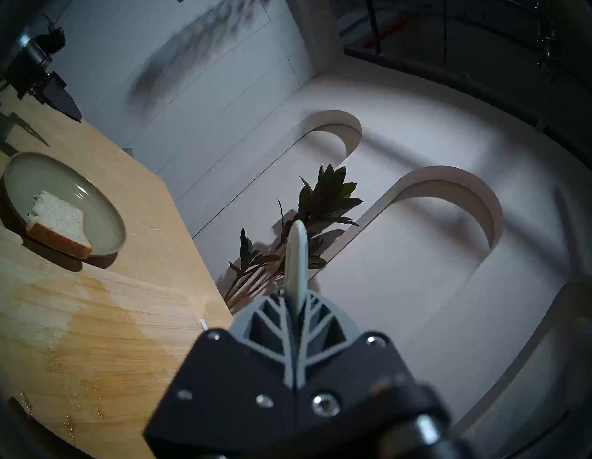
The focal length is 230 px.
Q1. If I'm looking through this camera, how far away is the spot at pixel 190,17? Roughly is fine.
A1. ~5 ft

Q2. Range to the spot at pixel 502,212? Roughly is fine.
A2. ~4 ft

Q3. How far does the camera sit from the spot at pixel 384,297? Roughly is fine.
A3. ~5 ft

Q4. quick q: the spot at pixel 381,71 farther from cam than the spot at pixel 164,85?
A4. yes

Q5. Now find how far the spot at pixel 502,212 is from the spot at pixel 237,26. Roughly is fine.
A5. ~9 ft

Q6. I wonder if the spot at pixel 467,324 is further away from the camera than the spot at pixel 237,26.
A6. no

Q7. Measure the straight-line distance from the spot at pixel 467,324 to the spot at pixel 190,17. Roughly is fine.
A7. ~10 ft

